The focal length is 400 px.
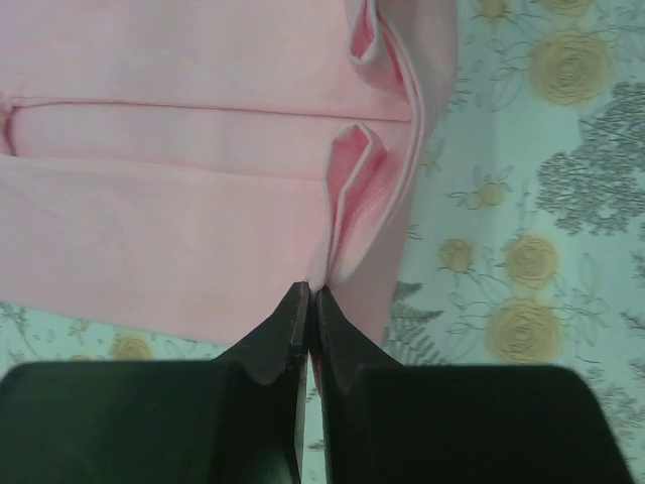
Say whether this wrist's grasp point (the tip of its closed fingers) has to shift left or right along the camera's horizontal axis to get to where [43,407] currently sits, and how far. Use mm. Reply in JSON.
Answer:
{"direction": "left", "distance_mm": 20}

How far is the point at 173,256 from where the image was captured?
9.54 inches

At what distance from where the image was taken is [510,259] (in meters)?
0.217

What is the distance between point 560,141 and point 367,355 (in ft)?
0.637

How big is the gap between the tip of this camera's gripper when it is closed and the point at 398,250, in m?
0.085

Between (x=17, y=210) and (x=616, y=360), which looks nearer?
(x=616, y=360)

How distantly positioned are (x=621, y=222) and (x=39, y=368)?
0.256m

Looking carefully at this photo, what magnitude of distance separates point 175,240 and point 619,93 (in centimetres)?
26.0

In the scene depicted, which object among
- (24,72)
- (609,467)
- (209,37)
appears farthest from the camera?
(24,72)

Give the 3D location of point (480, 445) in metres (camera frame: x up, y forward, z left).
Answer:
(-0.015, 0.029, -0.012)

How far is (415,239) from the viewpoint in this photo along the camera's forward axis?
0.737 ft

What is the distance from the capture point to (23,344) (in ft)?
0.878

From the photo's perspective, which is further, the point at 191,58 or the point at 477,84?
the point at 191,58

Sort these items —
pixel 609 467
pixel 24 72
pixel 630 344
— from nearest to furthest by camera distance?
pixel 609 467 < pixel 630 344 < pixel 24 72

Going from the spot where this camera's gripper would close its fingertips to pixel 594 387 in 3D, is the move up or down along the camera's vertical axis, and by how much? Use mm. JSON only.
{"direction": "down", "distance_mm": 59}

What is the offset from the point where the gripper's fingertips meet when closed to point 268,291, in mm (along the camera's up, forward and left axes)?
(-8, 75, 25)

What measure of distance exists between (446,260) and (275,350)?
0.161 metres

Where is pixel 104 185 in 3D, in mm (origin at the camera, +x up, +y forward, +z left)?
(38, 248, 133)

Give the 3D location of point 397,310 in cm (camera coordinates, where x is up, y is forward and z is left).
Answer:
(-3.7, 22.7, -4.8)

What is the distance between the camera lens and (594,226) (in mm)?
210

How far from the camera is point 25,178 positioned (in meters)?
0.257

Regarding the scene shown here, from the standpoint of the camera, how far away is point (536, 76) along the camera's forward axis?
8.35 inches

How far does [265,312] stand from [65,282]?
0.460 ft

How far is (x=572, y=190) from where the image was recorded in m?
0.211

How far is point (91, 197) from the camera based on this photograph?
25.0 centimetres

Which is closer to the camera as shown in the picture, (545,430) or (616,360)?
(545,430)

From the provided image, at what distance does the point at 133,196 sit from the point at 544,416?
25.5 cm
